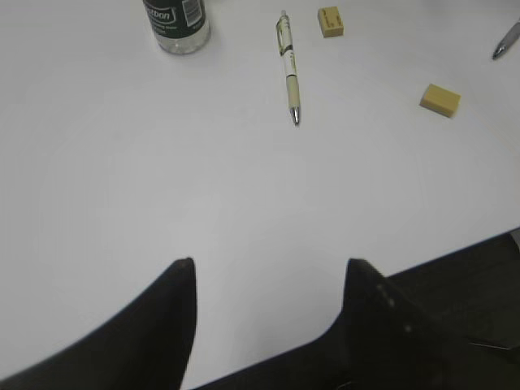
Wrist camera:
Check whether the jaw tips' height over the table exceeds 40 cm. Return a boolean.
false
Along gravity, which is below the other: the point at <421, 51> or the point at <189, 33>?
It's the point at <421, 51>.
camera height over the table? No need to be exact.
It's 33 cm up.
